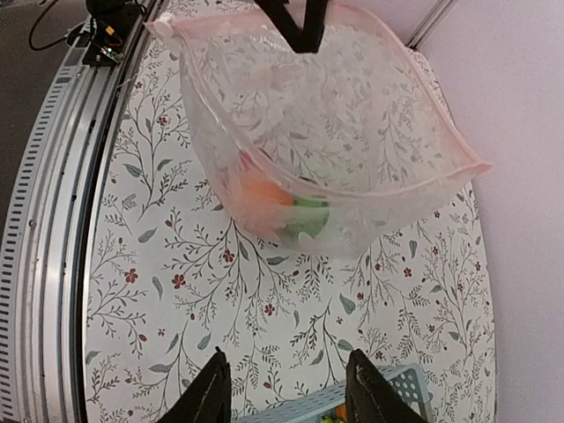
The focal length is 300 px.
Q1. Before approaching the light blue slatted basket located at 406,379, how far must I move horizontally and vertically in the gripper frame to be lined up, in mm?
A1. 162 millimetres to the right, 255 millimetres down.

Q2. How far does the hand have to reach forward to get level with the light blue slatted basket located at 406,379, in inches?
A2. 5.5 inches.

